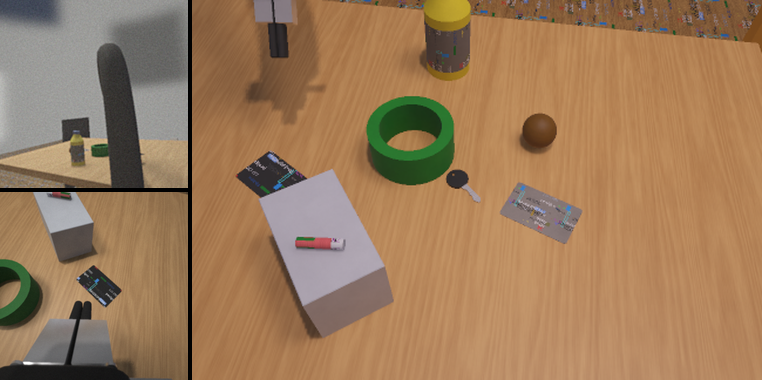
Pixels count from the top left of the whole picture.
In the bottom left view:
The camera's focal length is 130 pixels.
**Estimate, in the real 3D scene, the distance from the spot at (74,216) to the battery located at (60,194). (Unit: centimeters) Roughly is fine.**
about 5 cm

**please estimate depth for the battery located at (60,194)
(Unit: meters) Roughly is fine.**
about 0.24 m

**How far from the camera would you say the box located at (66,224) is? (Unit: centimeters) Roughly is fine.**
about 22 cm

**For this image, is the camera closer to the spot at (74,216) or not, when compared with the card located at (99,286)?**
yes

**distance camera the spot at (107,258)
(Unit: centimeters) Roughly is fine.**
about 30 cm

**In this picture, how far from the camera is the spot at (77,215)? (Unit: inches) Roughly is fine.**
about 9 in

